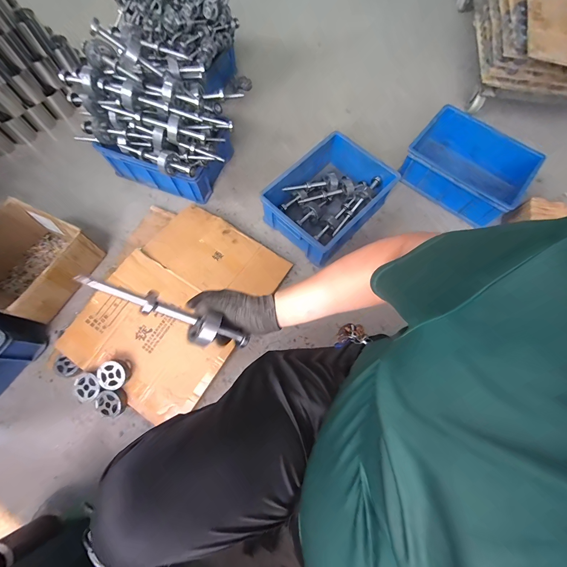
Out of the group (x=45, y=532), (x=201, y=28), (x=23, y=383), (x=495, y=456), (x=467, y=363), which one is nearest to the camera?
(x=495, y=456)

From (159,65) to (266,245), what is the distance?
0.618 m

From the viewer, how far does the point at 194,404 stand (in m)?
0.782

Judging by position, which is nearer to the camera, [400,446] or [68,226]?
[400,446]

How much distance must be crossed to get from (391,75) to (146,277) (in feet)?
4.446

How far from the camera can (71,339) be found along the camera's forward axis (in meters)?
0.803

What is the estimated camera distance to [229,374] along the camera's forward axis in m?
0.842

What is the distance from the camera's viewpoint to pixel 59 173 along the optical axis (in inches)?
51.23

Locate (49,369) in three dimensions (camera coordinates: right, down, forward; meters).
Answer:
(-0.713, 0.263, 0.831)

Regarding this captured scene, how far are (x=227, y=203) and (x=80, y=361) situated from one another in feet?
2.294

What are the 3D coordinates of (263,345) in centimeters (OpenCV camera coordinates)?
(-6.4, 19.7, 86.8)

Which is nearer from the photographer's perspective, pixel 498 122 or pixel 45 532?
pixel 45 532

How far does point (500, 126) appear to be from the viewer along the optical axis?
136.8cm

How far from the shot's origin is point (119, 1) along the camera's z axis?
1.036 m

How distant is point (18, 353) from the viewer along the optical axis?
798 mm

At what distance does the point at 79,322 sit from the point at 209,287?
39.6cm

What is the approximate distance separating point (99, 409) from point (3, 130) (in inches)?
46.74

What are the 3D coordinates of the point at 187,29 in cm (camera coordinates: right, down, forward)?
(-34.9, -92.1, 98.9)

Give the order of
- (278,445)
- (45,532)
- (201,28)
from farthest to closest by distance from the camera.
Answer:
1. (201,28)
2. (45,532)
3. (278,445)

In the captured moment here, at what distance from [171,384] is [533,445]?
2.681 feet

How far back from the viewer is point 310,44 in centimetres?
128.4

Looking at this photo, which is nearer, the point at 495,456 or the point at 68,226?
the point at 495,456

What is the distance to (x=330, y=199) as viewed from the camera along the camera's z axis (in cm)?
102.9
